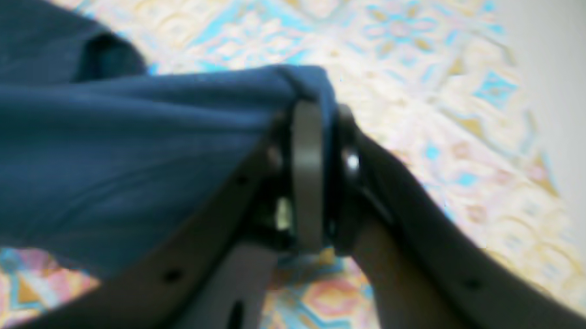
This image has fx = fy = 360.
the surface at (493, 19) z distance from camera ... 28.2 centimeters
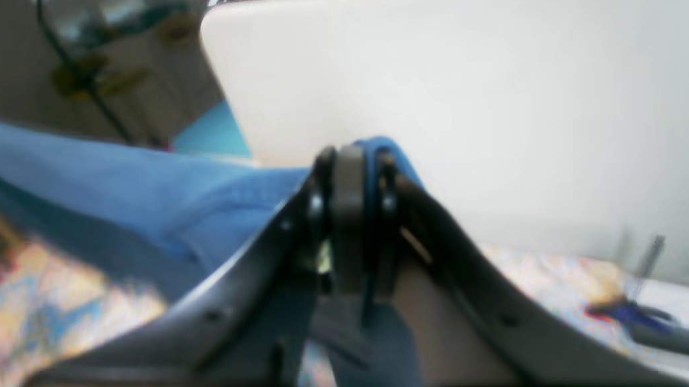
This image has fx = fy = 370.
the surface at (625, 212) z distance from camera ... 49.9 centimeters
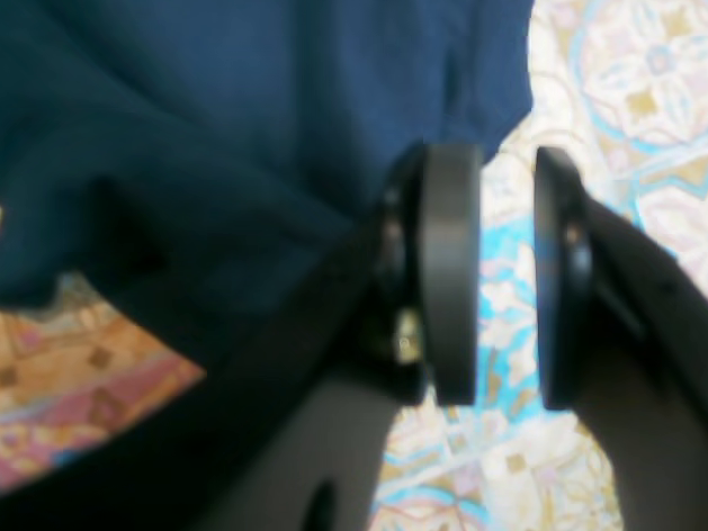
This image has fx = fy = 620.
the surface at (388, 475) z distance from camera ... 26.7 centimeters
